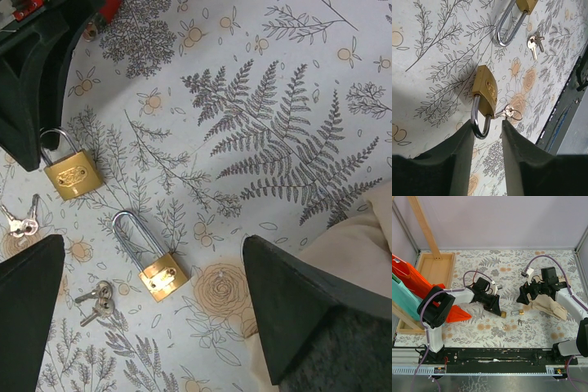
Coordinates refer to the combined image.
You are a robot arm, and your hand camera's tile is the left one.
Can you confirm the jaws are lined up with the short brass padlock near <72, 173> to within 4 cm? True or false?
False.
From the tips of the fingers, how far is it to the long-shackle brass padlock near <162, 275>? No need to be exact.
Straight-line range from the fingertips to the long-shackle brass padlock near <162, 275>: 12 cm.
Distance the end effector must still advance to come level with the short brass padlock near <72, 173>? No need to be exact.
Counting only the direction the gripper points, the short brass padlock near <72, 173> is ahead of the jaw tips by 11 cm.
